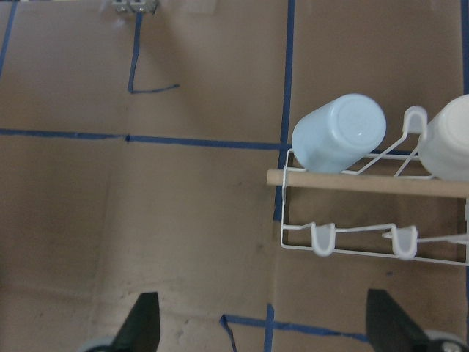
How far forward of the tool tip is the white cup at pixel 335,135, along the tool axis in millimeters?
Approx. 154 millimetres.

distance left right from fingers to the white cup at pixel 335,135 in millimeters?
77 millimetres to the right.

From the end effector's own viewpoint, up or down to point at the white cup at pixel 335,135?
Up.

